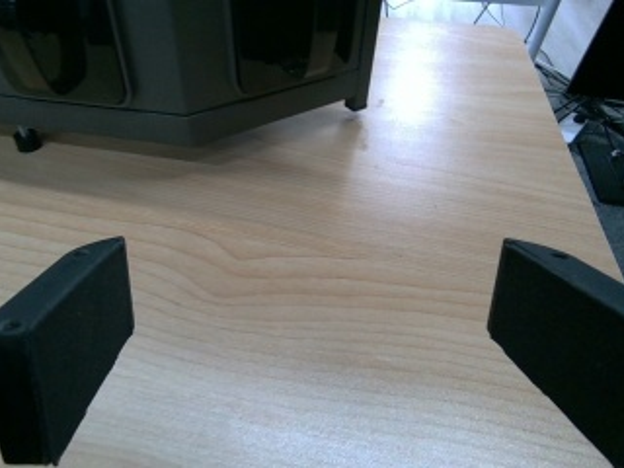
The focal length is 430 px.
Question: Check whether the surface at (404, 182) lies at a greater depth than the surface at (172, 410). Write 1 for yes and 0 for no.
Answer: 1

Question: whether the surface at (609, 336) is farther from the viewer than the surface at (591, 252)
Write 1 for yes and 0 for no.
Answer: 0

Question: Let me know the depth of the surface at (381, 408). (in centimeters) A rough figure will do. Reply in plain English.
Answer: 17 cm or so.

